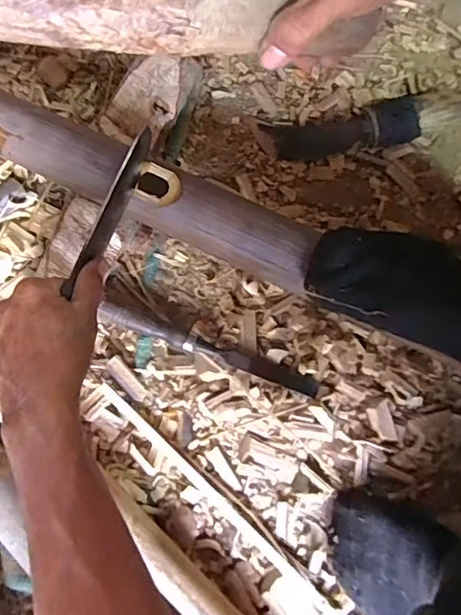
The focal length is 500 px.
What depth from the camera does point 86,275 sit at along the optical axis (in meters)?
0.413

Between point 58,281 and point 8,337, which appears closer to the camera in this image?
point 8,337

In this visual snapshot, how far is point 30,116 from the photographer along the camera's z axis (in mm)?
432

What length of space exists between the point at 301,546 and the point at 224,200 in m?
0.358

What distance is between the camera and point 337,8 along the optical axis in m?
0.276

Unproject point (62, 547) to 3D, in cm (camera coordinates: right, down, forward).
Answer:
(-10.0, 13.0, 30.0)

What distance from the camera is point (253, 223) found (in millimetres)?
481

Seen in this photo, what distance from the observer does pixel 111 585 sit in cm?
29.3

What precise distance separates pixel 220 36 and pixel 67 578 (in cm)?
32.4

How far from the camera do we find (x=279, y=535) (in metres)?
0.581

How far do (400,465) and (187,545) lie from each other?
23.2 centimetres

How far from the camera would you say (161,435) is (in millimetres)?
552

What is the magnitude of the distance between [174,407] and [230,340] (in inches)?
3.64

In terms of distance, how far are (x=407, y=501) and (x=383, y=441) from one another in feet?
0.195

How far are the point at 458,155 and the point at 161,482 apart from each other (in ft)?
1.606

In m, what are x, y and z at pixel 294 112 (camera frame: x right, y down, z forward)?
(0.069, -0.236, 0.582)

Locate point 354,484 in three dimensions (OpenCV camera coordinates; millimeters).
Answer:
(111, 166, 591)

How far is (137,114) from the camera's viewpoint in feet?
1.662

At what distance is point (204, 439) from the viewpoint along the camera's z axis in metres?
0.568
